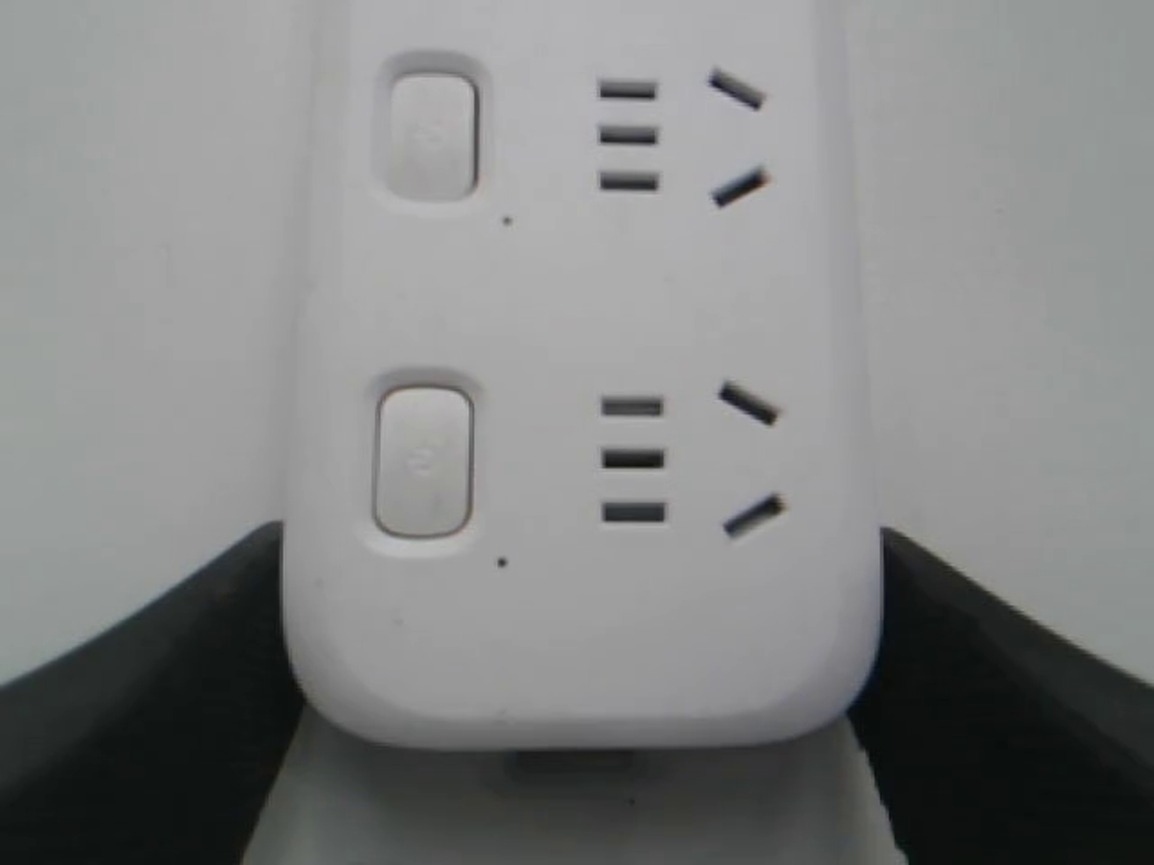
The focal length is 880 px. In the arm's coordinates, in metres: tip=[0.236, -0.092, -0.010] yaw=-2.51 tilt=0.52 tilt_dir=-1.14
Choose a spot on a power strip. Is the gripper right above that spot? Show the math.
Power strip: at (583, 523)
Where the gripper would land: (586, 629)
Error right in the picture ≈ -0.004 m
Error up in the picture ≈ 0.014 m
Picture right, in the arm's axes = (cos(yaw), sin(yaw)) = (cos(-2.51), sin(-2.51)) = (-0.807, -0.590)
Picture up, in the arm's axes = (-sin(yaw), cos(yaw)) = (0.590, -0.807)
Move = error right × picture right + error up × picture up = -0.004 × (-0.807, -0.590) + 0.014 × (0.590, -0.807) = (0.011, -0.009) m
Target = tip + move = (0.236, -0.092) + (0.011, -0.009) = (0.247, -0.101) m
Length of the move = √(0.011² + (-0.009)²) = 0.014 m
Lined up (within 0.02 m)? 0.014 < 0.02, so yes
